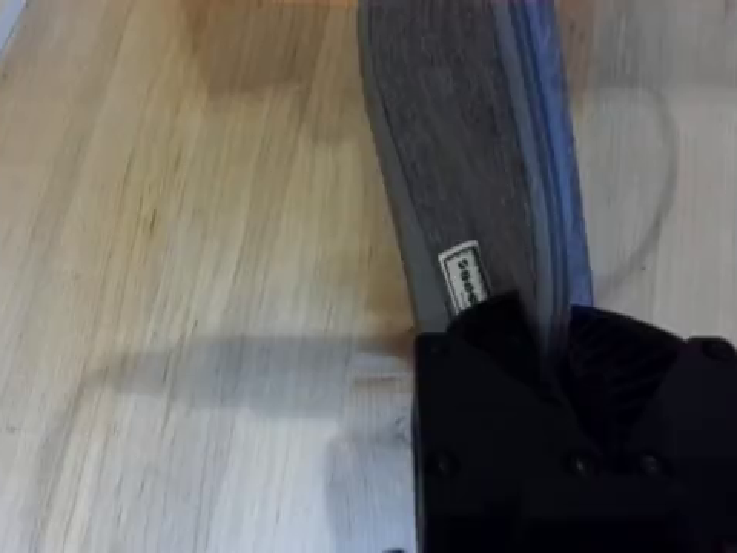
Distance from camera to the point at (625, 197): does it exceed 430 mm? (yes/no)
no
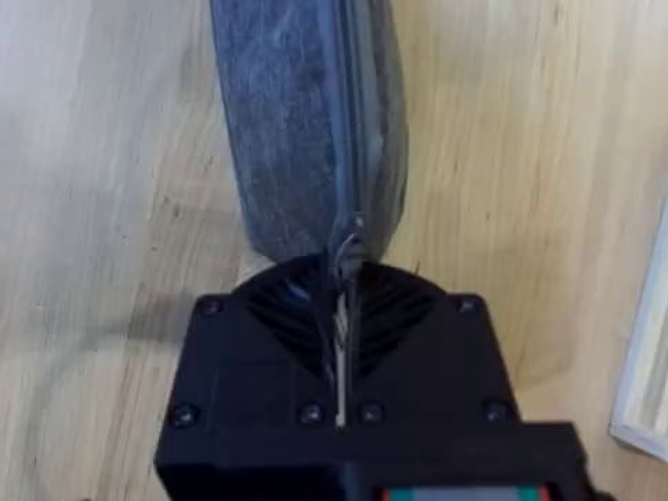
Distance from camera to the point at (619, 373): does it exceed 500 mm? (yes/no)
no
